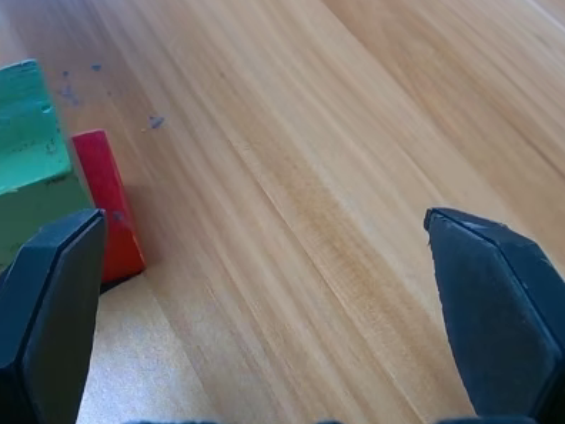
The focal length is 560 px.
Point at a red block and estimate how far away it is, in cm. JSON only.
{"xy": [124, 261], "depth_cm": 20.2}
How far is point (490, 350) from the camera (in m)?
0.093
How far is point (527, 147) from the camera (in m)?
0.235
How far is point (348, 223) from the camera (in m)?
0.223
